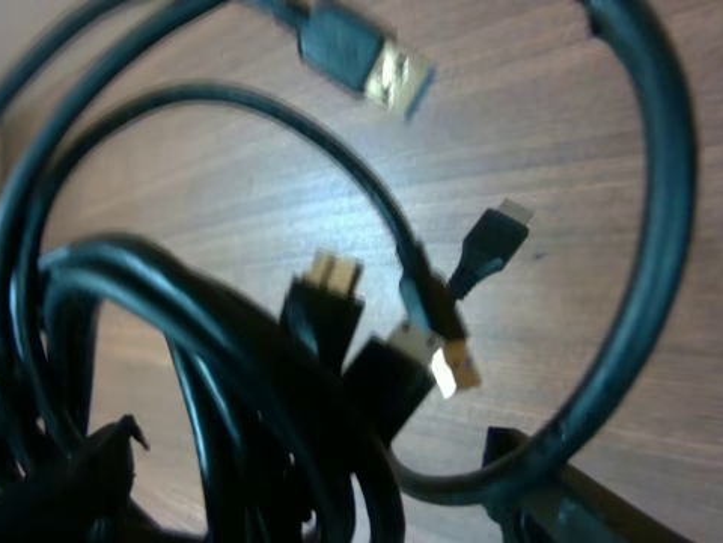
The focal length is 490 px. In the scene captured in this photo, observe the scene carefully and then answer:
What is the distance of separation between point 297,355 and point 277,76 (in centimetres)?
37.1

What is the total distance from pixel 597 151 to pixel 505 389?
0.472 feet

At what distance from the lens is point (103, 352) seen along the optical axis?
58.8 centimetres

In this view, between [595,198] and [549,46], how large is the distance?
92 mm

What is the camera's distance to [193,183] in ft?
1.575

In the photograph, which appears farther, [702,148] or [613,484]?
[613,484]

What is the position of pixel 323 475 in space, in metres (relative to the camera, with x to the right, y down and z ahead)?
(-0.008, 0.039, 0.094)

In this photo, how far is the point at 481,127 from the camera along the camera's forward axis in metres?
0.311

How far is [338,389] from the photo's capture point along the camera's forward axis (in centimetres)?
9.7

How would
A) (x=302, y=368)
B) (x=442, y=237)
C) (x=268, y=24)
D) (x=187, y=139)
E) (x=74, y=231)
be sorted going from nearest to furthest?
(x=302, y=368) → (x=442, y=237) → (x=268, y=24) → (x=187, y=139) → (x=74, y=231)

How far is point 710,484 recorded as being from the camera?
24.8 cm

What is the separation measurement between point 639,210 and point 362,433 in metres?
0.228

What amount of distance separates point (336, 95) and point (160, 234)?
0.262 m

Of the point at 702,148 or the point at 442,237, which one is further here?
the point at 442,237

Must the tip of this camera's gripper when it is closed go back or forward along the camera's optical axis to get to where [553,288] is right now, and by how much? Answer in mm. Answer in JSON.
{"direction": "forward", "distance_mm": 192}

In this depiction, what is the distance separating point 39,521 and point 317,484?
49 millimetres

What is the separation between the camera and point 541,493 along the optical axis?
0.078 meters

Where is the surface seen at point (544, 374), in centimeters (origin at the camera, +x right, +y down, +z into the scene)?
(10.3, 5.9, 28.9)

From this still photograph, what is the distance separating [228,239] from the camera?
44.9cm

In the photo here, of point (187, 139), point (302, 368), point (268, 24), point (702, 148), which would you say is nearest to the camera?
point (302, 368)

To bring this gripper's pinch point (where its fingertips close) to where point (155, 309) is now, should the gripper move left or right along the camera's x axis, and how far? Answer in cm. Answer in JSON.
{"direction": "left", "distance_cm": 2.8}

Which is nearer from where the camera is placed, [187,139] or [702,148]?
[702,148]

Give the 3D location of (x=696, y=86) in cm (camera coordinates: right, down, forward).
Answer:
(16.0, -8.9, 25.0)

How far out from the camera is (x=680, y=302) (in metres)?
0.254

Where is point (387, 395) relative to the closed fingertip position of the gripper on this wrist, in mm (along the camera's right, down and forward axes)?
(15, -8, 13)

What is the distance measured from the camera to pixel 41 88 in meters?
0.679

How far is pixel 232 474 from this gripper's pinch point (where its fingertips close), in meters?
0.017
